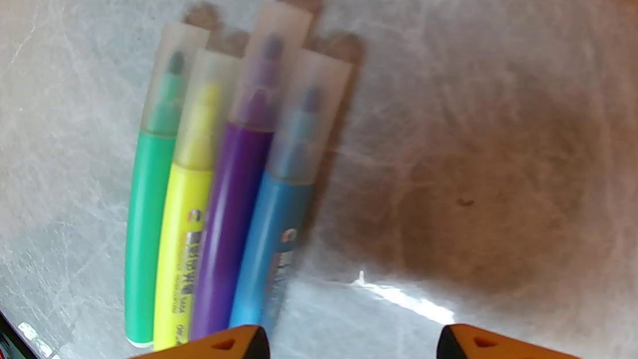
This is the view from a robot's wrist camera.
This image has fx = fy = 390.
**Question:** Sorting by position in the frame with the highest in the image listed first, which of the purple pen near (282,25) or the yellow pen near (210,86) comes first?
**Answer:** the purple pen

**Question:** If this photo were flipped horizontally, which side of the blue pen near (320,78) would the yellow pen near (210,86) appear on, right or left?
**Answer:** right

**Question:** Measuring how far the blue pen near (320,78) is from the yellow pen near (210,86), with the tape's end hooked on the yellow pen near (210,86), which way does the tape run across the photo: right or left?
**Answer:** right

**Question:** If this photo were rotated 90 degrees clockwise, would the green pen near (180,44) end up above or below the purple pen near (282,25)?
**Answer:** above

